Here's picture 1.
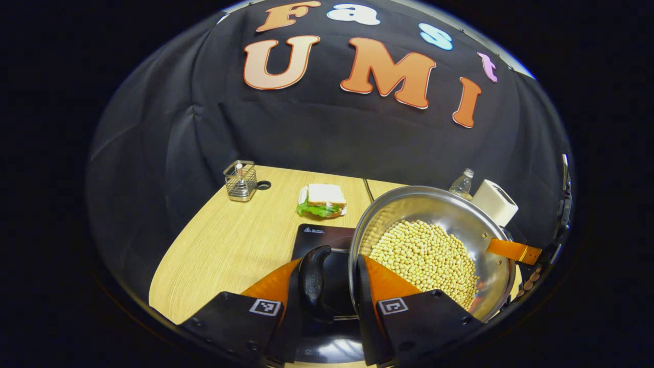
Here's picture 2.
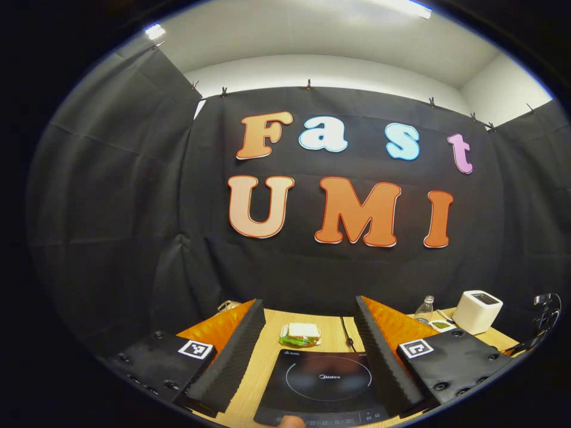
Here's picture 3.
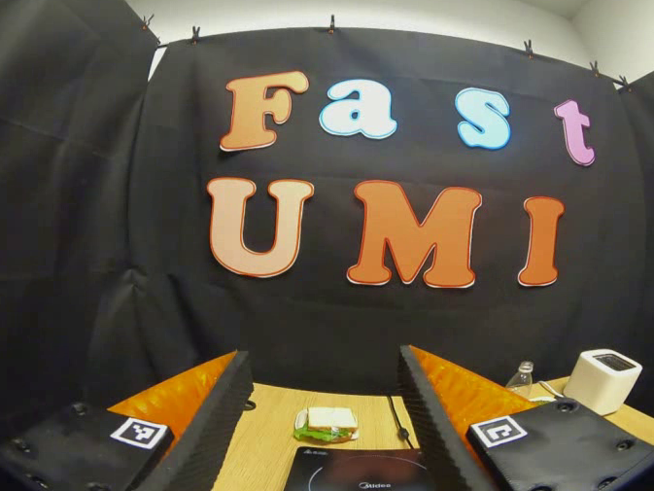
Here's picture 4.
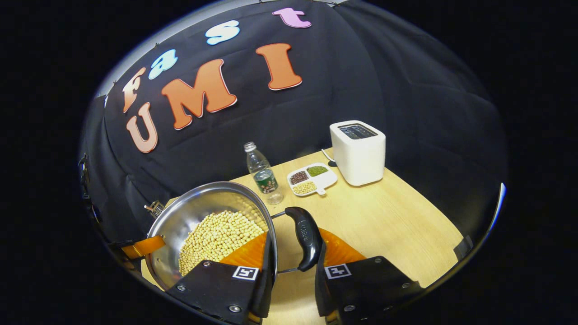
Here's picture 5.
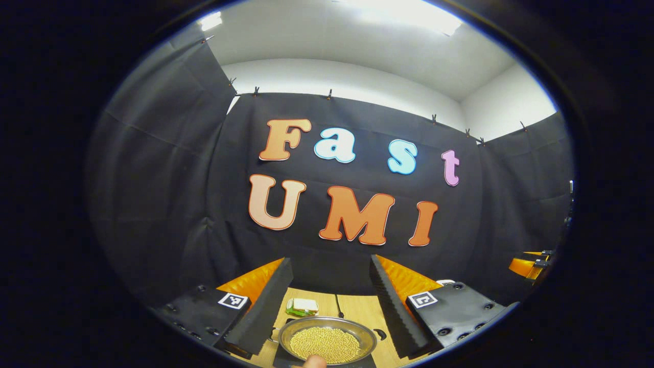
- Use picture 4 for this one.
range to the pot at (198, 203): 23.5 centimeters
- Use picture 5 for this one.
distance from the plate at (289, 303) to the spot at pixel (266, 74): 255.5 centimeters
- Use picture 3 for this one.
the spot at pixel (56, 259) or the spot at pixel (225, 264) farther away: the spot at pixel (225, 264)
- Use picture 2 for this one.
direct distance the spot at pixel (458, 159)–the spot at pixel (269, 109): 104.7 centimeters
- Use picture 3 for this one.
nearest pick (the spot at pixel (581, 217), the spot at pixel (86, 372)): the spot at pixel (86, 372)
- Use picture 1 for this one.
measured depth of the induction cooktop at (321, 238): 32.2 centimeters
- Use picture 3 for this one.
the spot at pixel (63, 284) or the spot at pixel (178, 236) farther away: the spot at pixel (178, 236)
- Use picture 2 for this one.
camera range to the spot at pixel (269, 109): 88.3 centimeters
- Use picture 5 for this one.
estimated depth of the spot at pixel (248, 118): 91.1 centimeters
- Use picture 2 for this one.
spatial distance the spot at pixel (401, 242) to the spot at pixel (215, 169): 97.5 centimeters
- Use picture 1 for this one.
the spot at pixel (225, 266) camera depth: 24.0 centimeters
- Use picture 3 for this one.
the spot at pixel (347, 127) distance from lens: 82.1 centimeters
